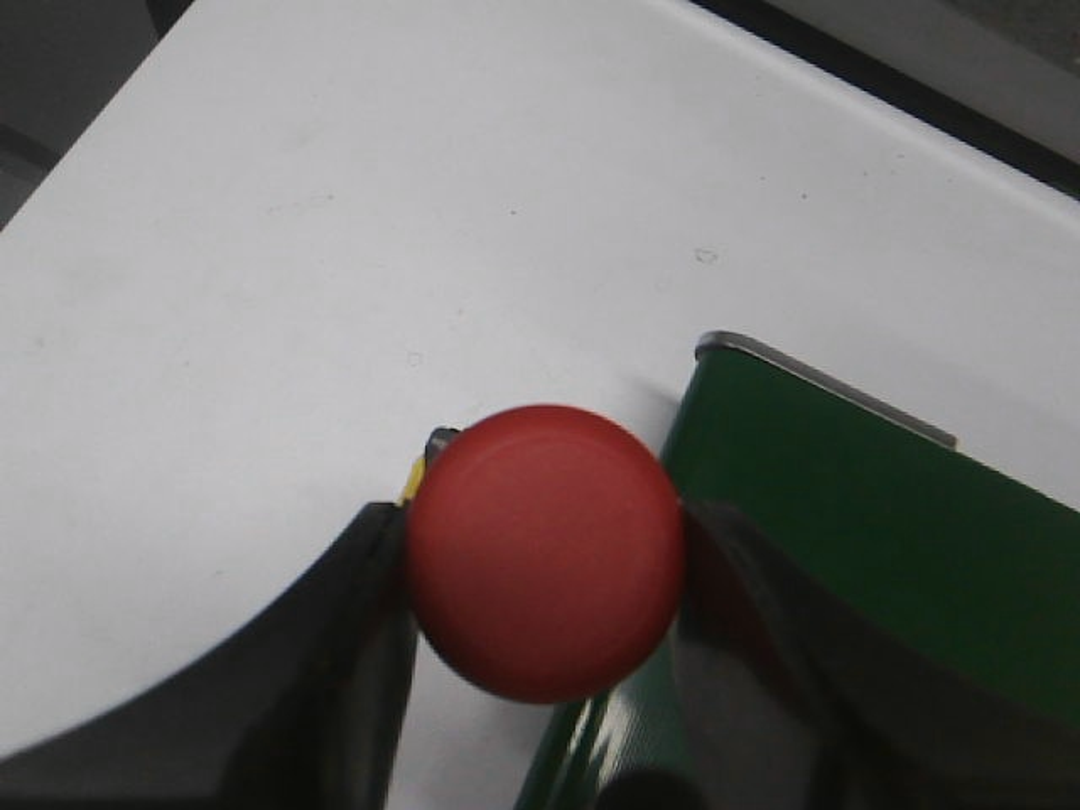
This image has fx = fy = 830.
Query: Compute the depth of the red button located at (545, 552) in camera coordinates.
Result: 10.7 centimetres from the camera.
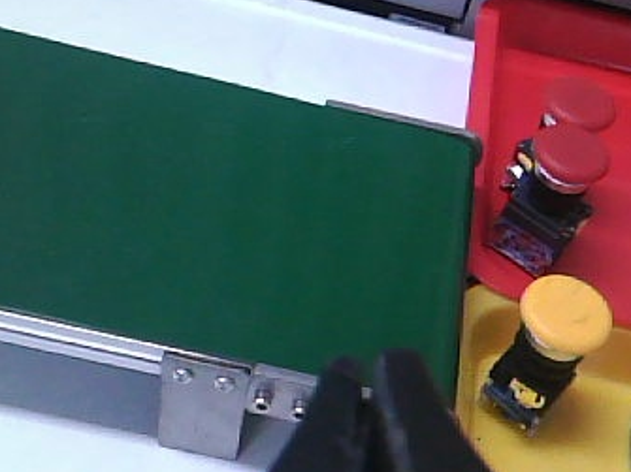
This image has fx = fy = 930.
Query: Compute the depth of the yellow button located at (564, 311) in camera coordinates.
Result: 38.0 centimetres from the camera.
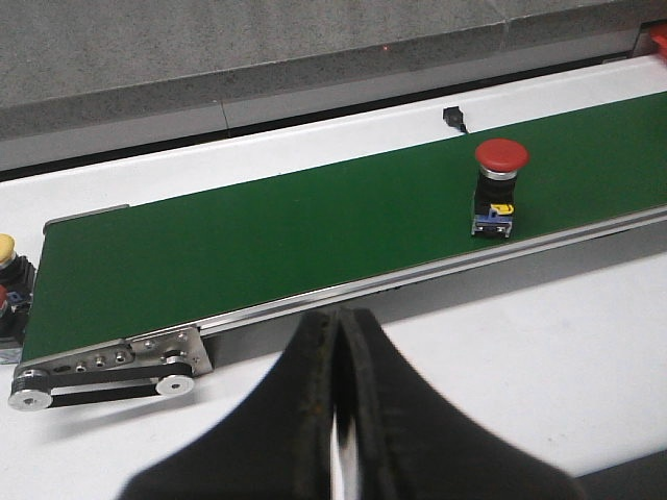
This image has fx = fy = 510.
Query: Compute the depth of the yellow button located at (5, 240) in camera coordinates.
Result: 45.7 centimetres from the camera.
